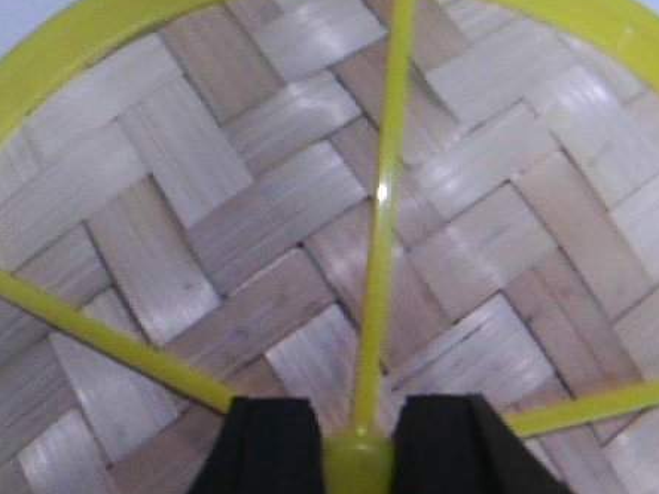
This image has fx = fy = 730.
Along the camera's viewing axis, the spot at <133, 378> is 140 millimeters out.
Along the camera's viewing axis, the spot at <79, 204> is 151 millimeters out.
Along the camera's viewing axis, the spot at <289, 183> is 151 millimeters out.
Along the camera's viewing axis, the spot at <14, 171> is 156 millimeters out.
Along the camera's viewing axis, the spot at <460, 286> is 147 millimeters out.
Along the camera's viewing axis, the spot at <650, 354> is 148 millimeters out.
